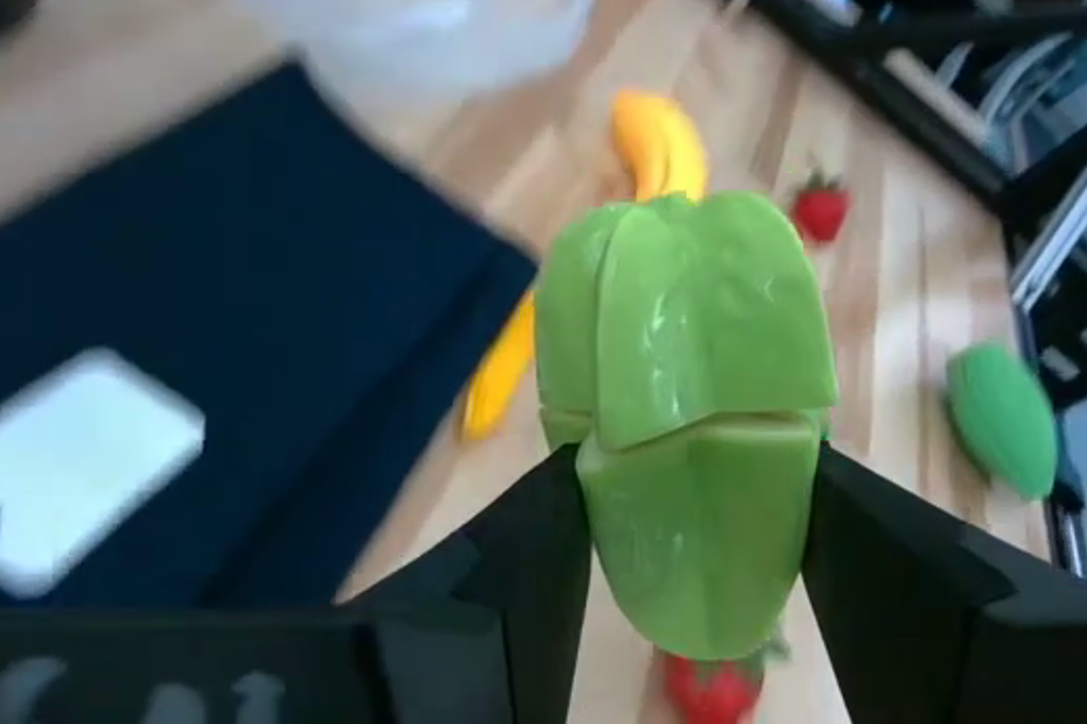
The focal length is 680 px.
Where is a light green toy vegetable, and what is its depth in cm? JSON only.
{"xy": [687, 380], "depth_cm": 9.3}
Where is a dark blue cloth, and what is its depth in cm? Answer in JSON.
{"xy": [247, 255], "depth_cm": 20.8}
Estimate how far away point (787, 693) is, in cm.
24.6
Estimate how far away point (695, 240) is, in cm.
9.8
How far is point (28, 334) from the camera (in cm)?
16.6
